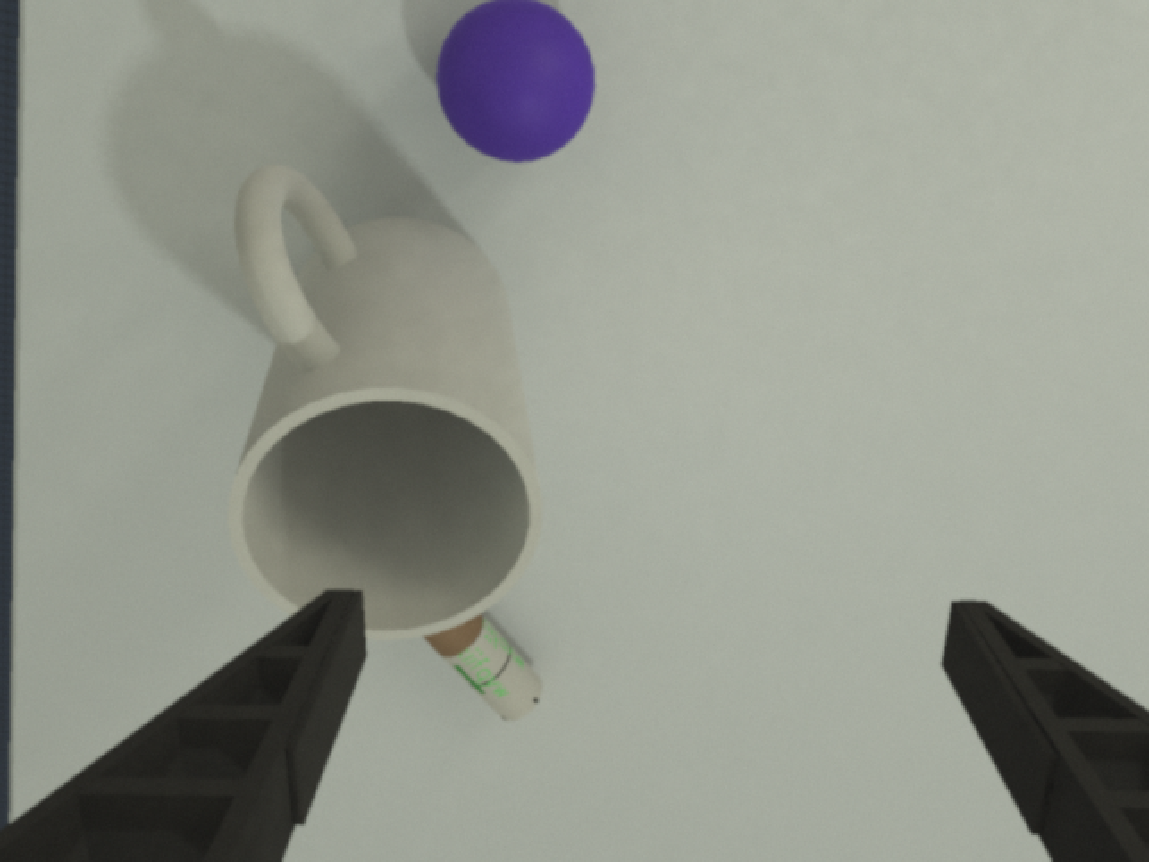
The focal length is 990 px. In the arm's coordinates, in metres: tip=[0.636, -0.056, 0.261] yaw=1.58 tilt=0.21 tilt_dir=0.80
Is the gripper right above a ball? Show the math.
Ball: at (515, 79)
Spot straight below the gripper: (536, 209)
Error right in the image ≈ -0.009 m
Error up in the image ≈ 0.047 m
Image right, in the arm's axes = (cos(yaw), sin(yaw)) = (cos(1.58), sin(1.58)) = (-0.009, 1.000)
Image up, in the arm's axes = (-sin(yaw), cos(yaw)) = (-1.000, -0.009)
Move = error right × image right + error up × image up = -0.009 × (-0.009, 1.000) + 0.047 × (-1.000, -0.009) = (-0.047, -0.009) m
Target = tip + move = (0.636, -0.056) + (-0.047, -0.009) = (0.589, -0.065) m
Distance to move = √((-0.047)² + (-0.009)²) = 0.048 m
Lined up (within 0.02 m)? 0.048 ≥ 0.02, so no
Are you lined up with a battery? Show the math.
Battery: at (490, 666)
Spot straight below the gripper: (536, 209)
Error right in the image ≈ -0.022 m
Error up in the image ≈ -0.169 m
Image right, in the arm's axes = (cos(yaw), sin(yaw)) = (cos(1.58), sin(1.58)) = (-0.009, 1.000)
Image up, in the arm's axes = (-sin(yaw), cos(yaw)) = (-1.000, -0.009)
Move = error right × image right + error up × image up = -0.022 × (-0.009, 1.000) + (-0.169) × (-1.000, -0.009) = (0.169, -0.020) m
Target = tip + move = (0.636, -0.056) + (0.169, -0.020) = (0.805, -0.076) m
Distance to move = √(0.169² + (-0.020)²) = 0.170 m
Lined up (within 0.02 m)? 0.170 ≥ 0.02, so no
